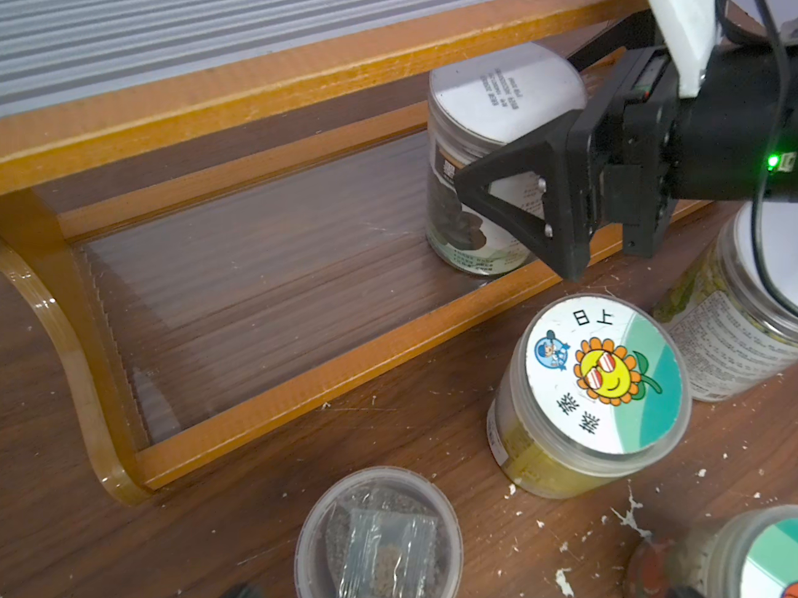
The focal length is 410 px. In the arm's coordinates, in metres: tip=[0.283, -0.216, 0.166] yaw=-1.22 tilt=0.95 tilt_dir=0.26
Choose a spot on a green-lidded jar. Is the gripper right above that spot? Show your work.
Green-lidded jar: at (589, 412)
Spot straight below the gripper: (429, 589)
Error right in the picture: about 0.068 m
Error up in the picture: about 0.066 m
Picture right, in the arm's axes = (cos(yaw), sin(yaw)) = (cos(-1.22), sin(-1.22)) = (0.344, -0.939)
Picture up, in the arm's axes = (-sin(yaw), cos(yaw)) = (0.939, 0.344)
Move = error right * picture right + error up * picture up = 0.068 * (0.344, -0.939) + 0.066 * (0.939, 0.344) = (0.085, -0.041) m
New position = tip + move = (0.283, -0.216) + (0.085, -0.041) = (0.368, -0.257) m
Distance to move = sqrt(0.085^2 + (-0.041)^2) = 0.094 m
Lined up (within 0.02 m)? 0.094 >= 0.02, so no
